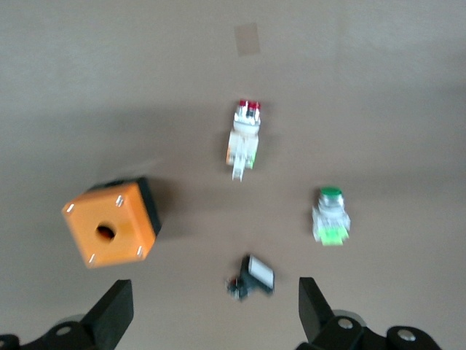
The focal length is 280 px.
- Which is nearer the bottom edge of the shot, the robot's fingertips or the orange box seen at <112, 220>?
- the robot's fingertips
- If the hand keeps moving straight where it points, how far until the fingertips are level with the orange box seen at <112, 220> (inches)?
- roughly 5.4 in
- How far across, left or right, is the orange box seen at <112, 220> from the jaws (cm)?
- left: 12.1 cm
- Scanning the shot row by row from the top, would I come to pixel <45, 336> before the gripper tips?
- no
